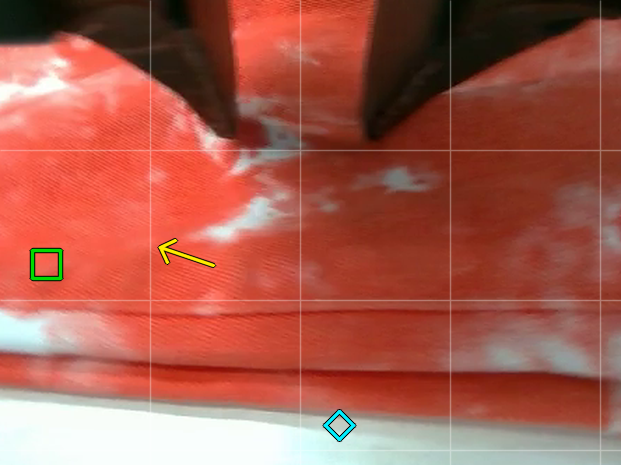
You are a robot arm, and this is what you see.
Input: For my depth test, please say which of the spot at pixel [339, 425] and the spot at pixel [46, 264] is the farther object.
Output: The spot at pixel [46, 264]
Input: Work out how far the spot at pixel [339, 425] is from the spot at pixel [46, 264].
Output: 7.7 centimetres
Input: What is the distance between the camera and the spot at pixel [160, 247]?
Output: 12.4 centimetres
